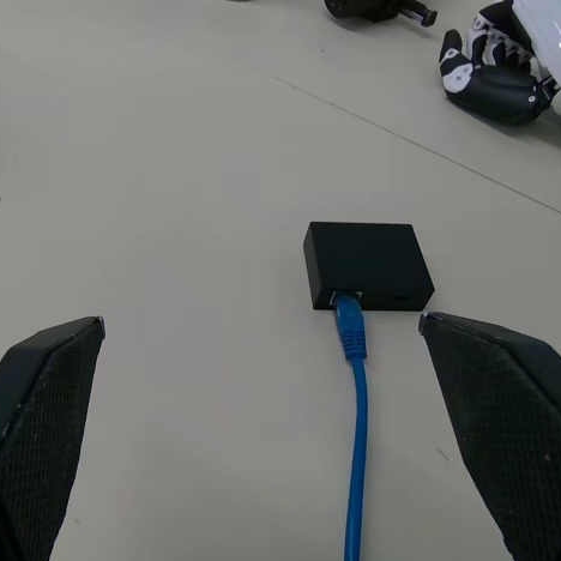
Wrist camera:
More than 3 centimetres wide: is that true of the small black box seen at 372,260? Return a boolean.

True

